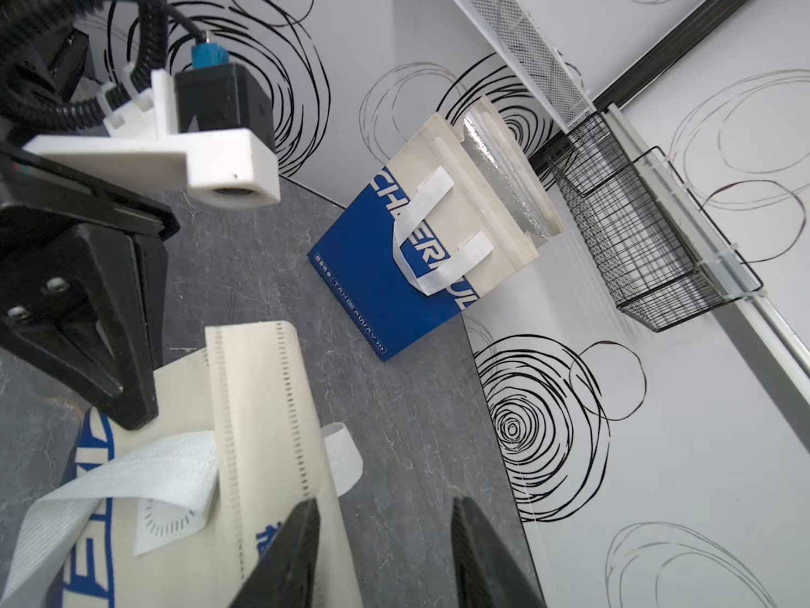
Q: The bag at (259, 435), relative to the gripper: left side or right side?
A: Hmm, left.
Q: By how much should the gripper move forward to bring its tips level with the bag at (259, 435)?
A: About 0.037 meters.
